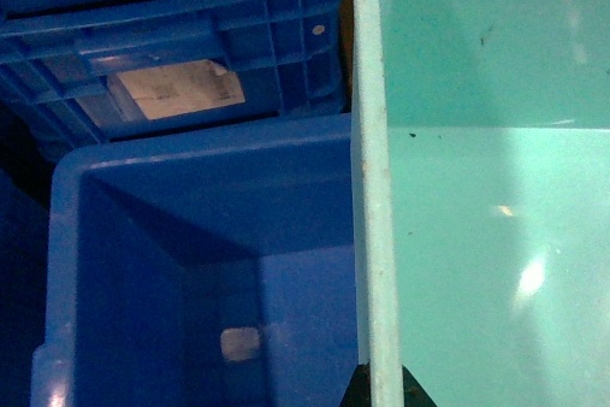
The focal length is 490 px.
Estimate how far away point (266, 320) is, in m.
0.45
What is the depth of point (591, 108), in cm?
17.1
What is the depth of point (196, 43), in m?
0.39
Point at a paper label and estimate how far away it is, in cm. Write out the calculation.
Position in the image: (196, 86)
Edges: (131, 97), (237, 79)
Size in pixels = √((237 − 131)² + (97 − 79)²) = 108 px
True size ≈ 10.1 cm
Depth = focal length × true size / size in pixels = 490 × 10.1 / 108 = 45.8 cm
